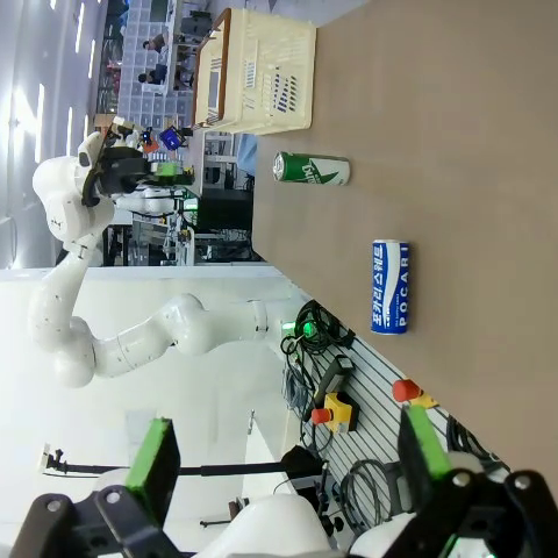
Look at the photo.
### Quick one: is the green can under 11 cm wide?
yes

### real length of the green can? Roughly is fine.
14 cm

